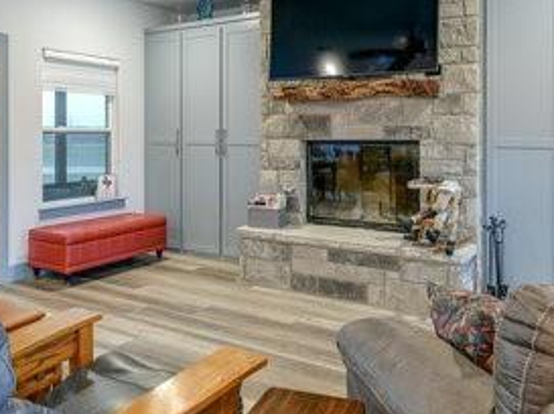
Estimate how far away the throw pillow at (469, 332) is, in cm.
146.7
